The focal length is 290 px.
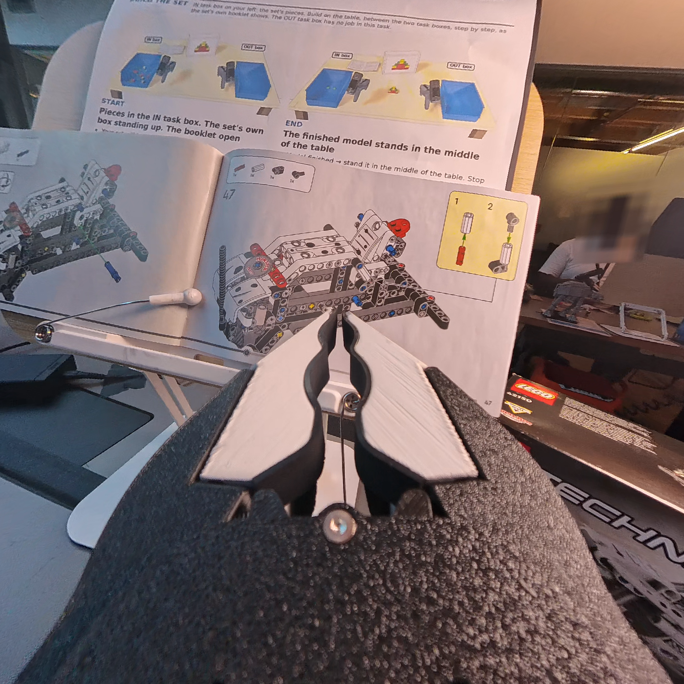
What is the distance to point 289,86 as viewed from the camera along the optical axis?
18.3 centimetres

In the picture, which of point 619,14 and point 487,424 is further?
point 619,14

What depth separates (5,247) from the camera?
19.4 cm

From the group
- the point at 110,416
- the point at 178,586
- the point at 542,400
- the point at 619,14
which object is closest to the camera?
the point at 178,586

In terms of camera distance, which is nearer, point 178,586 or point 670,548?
point 178,586

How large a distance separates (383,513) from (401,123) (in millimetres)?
306

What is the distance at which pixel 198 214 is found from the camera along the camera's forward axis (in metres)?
0.177

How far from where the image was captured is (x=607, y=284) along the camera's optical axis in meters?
1.286

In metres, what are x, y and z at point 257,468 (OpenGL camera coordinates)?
(-0.019, -0.029, -0.065)

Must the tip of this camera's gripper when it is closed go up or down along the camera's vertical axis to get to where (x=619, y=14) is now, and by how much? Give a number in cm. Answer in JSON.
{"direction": "up", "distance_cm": 250.6}

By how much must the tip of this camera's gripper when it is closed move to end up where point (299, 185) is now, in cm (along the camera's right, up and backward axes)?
(-2.5, 7.8, -1.6)

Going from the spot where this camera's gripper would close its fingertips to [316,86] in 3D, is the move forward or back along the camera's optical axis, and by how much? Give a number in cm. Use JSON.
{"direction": "forward", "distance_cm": 2.8}

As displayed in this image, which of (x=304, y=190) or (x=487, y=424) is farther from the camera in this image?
(x=304, y=190)

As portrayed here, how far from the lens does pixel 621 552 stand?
162mm

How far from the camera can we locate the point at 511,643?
0.039m

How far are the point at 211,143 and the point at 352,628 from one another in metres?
0.239

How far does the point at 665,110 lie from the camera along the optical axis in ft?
9.022

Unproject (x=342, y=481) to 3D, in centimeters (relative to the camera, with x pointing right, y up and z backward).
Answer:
(0.1, -13.9, -28.6)

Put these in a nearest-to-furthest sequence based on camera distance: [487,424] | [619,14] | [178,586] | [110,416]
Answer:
[178,586] < [487,424] < [110,416] < [619,14]

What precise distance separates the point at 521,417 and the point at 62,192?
34.5cm

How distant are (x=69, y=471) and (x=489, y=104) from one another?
44.2 cm

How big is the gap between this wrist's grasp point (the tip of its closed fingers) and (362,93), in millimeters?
142

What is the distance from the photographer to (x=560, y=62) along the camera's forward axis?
2.540 meters

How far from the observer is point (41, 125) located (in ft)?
0.670

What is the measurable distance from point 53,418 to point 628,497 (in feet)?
1.681

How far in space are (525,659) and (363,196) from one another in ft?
0.600

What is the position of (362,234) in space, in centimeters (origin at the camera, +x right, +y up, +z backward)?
(1.2, 6.3, -16.7)
